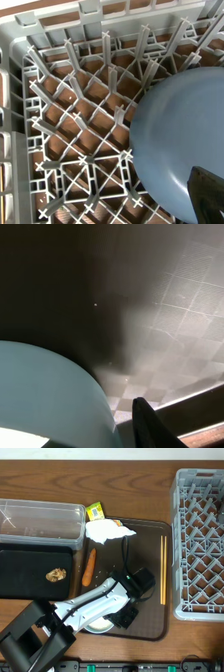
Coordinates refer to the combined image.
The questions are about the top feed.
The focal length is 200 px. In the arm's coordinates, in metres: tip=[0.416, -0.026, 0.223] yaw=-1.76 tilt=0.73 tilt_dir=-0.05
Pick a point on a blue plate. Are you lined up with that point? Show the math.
Blue plate: pixel (212, 137)
Spot straight below the gripper: (104, 176)
Gap right in the picture ≈ 0.119 m
Gap up in the picture ≈ 0.042 m
Picture right, in the arm's axes = (cos(yaw), sin(yaw)) = (cos(-1.76), sin(-1.76)) = (-0.188, -0.982)
Picture up, in the arm's axes = (-sin(yaw), cos(yaw)) = (0.982, -0.188)
Move = gap right × picture right + gap up × picture up = 0.119 × (-0.188, -0.982) + 0.042 × (0.982, -0.188) = (0.019, -0.125) m
Goal = tip + move = (0.416, -0.026) + (0.019, -0.125) = (0.435, -0.151) m
Length of the move = √(0.019² + (-0.125)²) = 0.126 m
Lined up (within 0.02 m)? 0.126 ≥ 0.02, so no
